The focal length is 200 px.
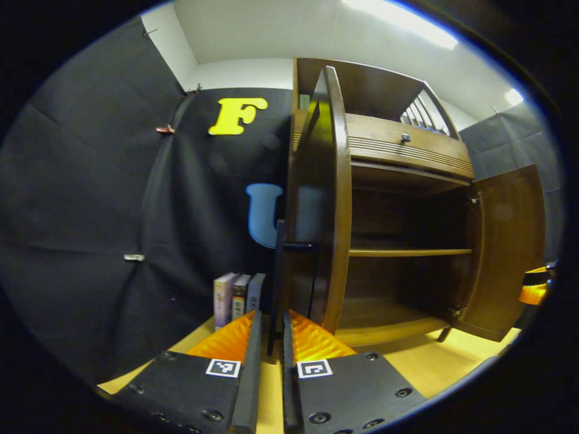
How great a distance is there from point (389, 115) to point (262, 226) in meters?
0.96

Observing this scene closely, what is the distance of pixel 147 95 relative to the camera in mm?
549

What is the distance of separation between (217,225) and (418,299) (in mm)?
940

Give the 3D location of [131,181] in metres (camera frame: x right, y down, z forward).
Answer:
(-0.647, -0.174, 0.590)

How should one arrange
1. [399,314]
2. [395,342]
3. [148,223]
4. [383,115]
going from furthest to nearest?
[383,115]
[148,223]
[399,314]
[395,342]

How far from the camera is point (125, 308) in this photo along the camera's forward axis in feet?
1.56

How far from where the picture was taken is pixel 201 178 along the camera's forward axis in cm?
80.2

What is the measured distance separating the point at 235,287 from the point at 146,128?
87.8cm

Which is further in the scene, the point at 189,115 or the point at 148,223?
the point at 189,115

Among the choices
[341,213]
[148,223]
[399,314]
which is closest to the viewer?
[341,213]

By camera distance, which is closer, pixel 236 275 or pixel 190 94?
pixel 236 275

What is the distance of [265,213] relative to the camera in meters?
0.81

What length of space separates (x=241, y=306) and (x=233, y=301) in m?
0.03

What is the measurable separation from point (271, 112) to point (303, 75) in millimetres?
338

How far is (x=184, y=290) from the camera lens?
0.70 m

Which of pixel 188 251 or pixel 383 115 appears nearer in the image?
pixel 188 251

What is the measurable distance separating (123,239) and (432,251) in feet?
3.36

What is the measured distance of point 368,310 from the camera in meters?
0.64

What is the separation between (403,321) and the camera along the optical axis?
491 millimetres

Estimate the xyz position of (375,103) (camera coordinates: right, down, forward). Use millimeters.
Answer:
(457, -654, 760)

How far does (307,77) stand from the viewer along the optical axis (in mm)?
651

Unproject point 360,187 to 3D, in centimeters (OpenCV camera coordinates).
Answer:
(26.4, -12.5, 67.5)

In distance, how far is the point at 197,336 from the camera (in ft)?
1.32
